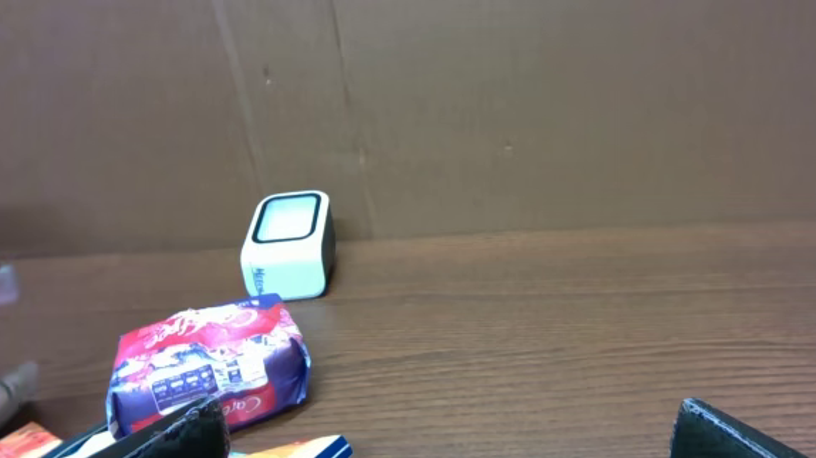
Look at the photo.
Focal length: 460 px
How far should the hand move laterally to line up with the snack bag near column 225, row 350? Tell me briefly. Answer: Best guess: 0.158 meters to the left.
Along the gripper's forward direction, how far do the fingertips have left to the snack bag near column 225, row 350? Tell me briefly. Answer: Approximately 0.194 meters.
